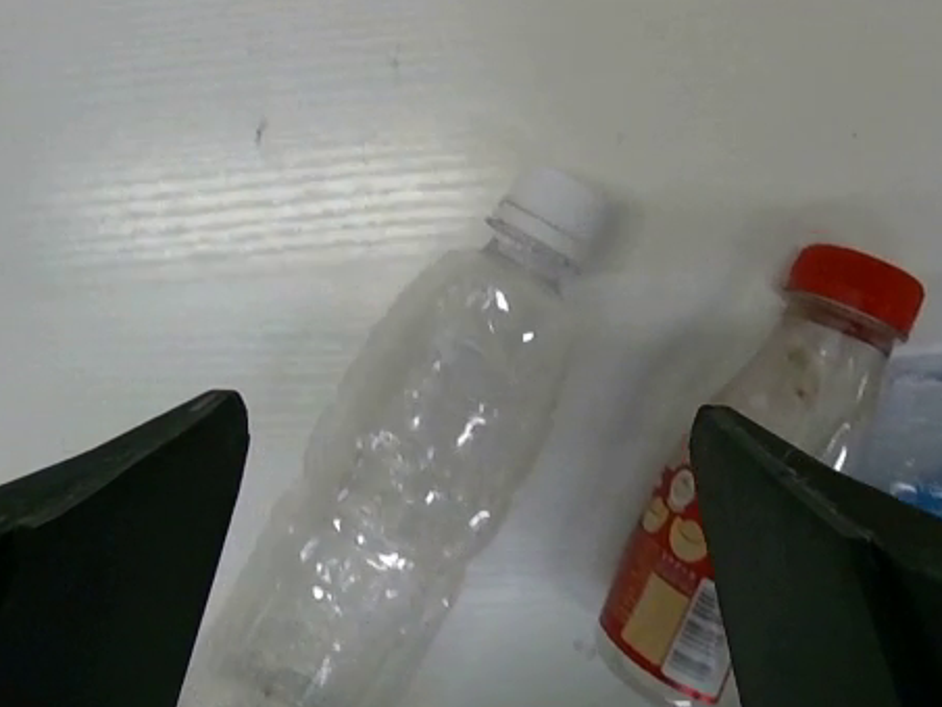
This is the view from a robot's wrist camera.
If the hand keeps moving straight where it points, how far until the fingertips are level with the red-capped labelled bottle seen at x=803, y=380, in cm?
6.1 cm

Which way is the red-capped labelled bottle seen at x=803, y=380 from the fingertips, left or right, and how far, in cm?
Right: 9.7 cm

